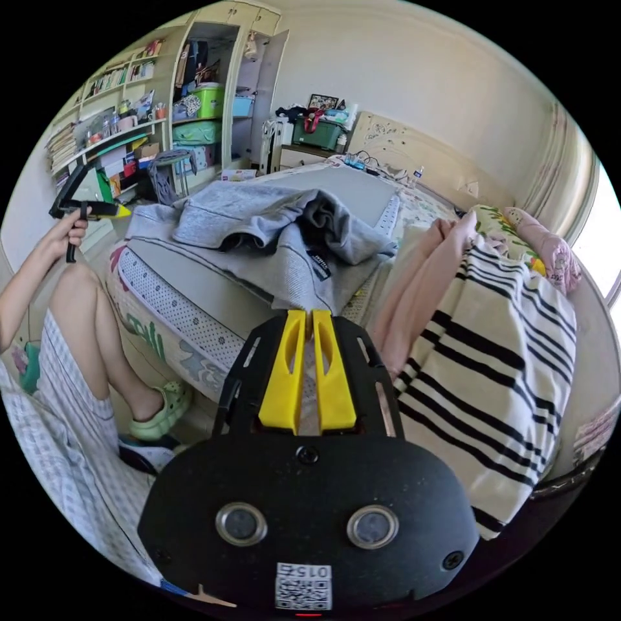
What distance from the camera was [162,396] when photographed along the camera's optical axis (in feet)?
1.695

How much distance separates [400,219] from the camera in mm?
756

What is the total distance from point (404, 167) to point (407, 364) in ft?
8.789

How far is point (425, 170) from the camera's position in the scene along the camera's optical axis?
1.627 metres

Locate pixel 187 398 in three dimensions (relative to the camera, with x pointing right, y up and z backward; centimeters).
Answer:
(-53.4, -34.7, -63.0)

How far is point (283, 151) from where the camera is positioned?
1.627 m

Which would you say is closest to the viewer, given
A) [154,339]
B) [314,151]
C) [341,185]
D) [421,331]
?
[421,331]

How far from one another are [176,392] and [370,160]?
8.112 feet

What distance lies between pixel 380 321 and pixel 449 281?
0.390 feet

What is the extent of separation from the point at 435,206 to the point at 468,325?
184.0 centimetres

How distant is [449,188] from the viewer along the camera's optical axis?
164.9 centimetres

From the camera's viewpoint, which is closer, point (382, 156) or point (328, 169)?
point (328, 169)

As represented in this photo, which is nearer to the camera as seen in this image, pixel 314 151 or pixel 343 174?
pixel 343 174

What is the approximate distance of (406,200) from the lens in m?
1.109

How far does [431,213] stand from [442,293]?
1.345 m

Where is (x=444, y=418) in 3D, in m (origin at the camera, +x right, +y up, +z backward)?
(0.136, -0.106, -0.144)

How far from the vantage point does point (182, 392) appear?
0.616 m

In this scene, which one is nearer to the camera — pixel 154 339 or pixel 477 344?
pixel 477 344

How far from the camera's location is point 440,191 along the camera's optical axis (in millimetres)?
1736

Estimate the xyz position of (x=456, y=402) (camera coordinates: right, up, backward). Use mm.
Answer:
(150, -90, -145)

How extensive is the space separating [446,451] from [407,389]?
0.281 ft

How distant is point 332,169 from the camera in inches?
46.09

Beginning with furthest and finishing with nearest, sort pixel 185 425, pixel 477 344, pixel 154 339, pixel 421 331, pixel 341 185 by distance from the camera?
pixel 341 185, pixel 185 425, pixel 154 339, pixel 421 331, pixel 477 344
